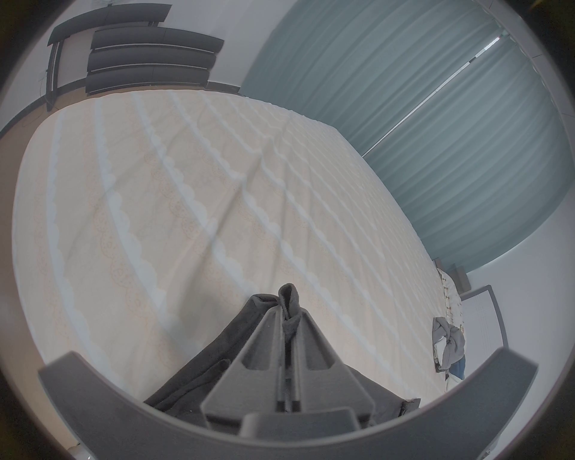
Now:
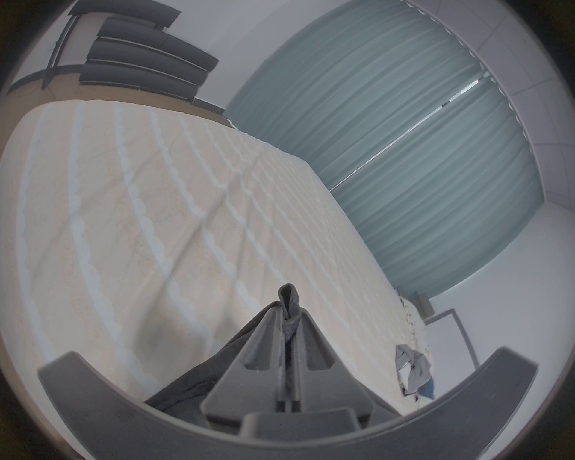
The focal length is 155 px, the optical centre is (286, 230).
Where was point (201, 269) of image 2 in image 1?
[246, 230]
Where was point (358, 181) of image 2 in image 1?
[391, 145]
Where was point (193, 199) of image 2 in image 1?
[229, 165]
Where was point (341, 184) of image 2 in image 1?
[375, 148]
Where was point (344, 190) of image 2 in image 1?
[378, 153]
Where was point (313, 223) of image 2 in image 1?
[350, 187]
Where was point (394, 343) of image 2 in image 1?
[431, 315]
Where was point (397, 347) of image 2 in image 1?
[434, 319]
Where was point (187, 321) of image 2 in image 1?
[234, 281]
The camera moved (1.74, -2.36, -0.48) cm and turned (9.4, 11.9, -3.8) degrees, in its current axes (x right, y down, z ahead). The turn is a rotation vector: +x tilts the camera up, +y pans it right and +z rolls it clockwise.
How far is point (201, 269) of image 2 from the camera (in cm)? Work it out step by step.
Same point in image 1: (246, 230)
Lens distortion: too large to triangulate
Depth by eye ≈ 17.1 cm
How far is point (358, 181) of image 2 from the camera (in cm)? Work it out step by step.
Same point in image 1: (391, 145)
Lens distortion: too large to triangulate
Depth by eye ≈ 136.6 cm
